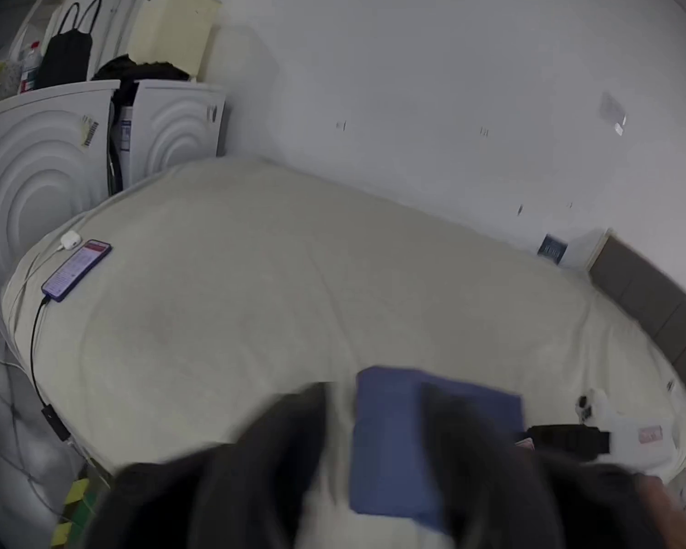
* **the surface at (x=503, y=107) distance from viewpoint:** 0.87 m
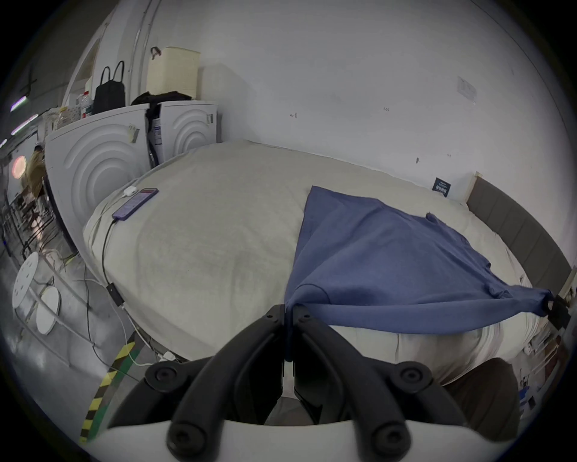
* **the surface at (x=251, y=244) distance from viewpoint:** 0.31 m
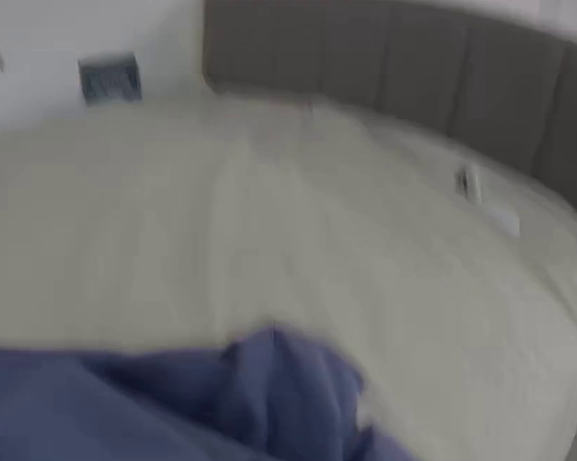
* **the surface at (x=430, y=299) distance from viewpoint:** 0.35 m
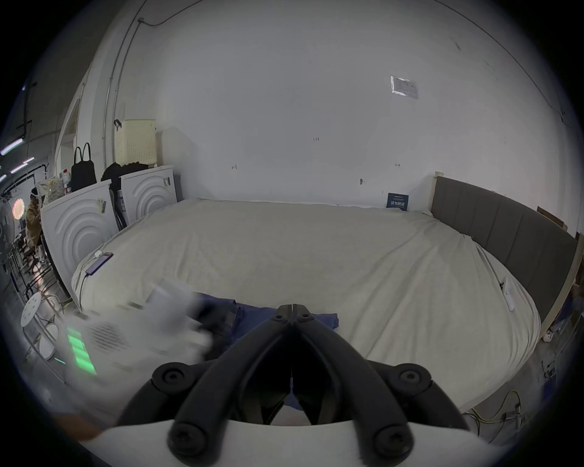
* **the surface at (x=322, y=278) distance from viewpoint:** 0.45 m
